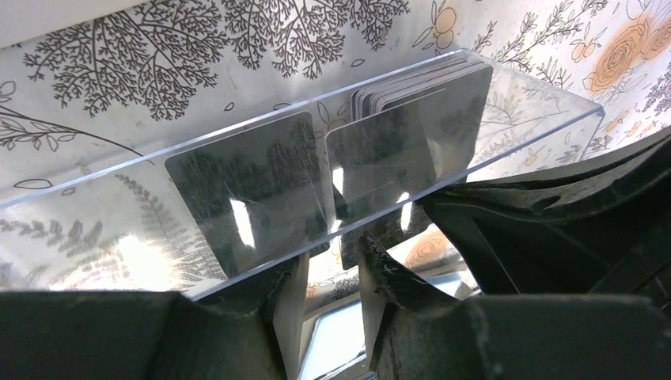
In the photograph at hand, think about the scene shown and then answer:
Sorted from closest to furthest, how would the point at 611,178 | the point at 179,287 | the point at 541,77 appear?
the point at 611,178, the point at 179,287, the point at 541,77

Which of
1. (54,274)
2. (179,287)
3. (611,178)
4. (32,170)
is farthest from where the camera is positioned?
(179,287)

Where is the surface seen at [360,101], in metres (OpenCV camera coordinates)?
(0.009, -0.035, 0.131)

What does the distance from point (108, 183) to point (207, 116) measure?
0.040m

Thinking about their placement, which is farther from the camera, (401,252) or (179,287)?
(401,252)

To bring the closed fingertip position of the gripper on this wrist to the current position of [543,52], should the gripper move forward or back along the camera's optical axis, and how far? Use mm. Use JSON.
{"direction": "forward", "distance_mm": 25}

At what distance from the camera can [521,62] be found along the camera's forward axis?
17.0 cm

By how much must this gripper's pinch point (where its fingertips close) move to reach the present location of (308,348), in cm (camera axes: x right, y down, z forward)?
(-1.8, 8.9, 8.6)

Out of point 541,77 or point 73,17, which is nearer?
point 73,17

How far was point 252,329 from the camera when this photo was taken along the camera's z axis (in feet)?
0.170

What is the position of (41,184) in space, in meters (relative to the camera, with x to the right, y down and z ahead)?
(-0.091, -0.003, 0.104)

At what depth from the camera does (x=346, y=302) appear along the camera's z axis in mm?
228

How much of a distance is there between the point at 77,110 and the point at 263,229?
75 millimetres

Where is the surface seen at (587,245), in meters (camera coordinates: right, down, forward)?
(0.061, 0.013, 0.082)

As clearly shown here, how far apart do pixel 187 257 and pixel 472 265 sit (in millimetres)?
124

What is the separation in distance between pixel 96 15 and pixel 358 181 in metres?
0.094

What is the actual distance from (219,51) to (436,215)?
0.370 feet

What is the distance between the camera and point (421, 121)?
0.134m

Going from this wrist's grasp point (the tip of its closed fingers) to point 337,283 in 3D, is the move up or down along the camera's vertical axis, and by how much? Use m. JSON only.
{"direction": "down", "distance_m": 0.040}

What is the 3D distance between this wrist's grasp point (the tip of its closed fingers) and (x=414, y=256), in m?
0.119

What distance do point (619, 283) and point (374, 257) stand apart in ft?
0.199

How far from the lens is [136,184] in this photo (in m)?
0.117

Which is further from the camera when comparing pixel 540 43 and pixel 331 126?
pixel 540 43

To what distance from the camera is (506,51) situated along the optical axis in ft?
0.528

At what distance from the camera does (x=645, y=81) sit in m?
0.247

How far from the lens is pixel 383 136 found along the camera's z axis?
13.2 cm

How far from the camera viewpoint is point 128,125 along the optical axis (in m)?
0.105
